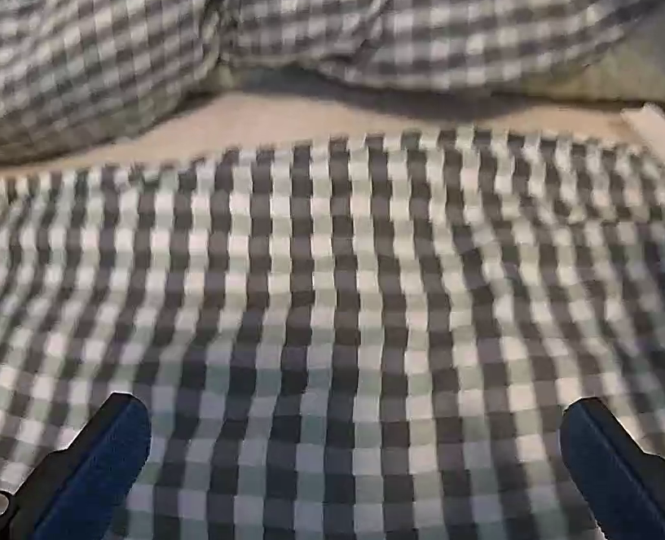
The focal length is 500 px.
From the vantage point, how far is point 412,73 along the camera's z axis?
0.850 ft

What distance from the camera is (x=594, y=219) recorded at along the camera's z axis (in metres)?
0.227

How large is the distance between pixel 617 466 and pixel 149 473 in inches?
5.68

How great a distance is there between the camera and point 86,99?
265 mm

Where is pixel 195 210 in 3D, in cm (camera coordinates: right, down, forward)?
(-6.5, -2.8, 23.0)

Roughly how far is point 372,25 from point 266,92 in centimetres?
10.9

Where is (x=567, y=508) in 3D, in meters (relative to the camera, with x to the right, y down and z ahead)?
(0.076, 0.079, 0.138)

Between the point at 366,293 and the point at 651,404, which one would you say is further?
the point at 366,293

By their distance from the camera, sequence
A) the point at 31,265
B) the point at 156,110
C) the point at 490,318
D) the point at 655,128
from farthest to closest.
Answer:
1. the point at 156,110
2. the point at 655,128
3. the point at 31,265
4. the point at 490,318

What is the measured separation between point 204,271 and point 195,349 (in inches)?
1.50

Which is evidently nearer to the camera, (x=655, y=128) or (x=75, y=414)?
(x=75, y=414)

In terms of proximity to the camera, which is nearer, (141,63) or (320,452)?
(320,452)

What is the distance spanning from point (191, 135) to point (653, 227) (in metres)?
0.276

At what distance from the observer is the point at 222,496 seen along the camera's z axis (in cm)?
15.1

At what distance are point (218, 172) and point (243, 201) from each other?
0.023 meters

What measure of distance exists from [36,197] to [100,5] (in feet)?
0.384

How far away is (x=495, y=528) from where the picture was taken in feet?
0.453

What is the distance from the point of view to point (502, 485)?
0.148m

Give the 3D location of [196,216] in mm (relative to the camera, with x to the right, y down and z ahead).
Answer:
(-64, -25, 229)

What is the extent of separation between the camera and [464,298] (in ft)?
0.660

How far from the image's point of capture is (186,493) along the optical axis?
15.2 cm

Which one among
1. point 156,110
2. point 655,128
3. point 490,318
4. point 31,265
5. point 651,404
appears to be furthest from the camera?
point 156,110

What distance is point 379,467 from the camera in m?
0.157
